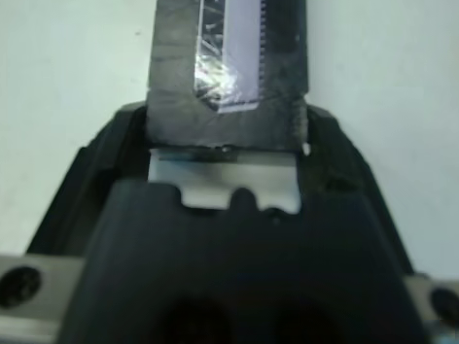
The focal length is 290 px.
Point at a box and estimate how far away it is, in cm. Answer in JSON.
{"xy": [229, 79], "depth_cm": 9.6}
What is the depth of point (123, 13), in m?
0.14
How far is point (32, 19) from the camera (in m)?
0.14
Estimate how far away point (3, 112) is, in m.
0.13
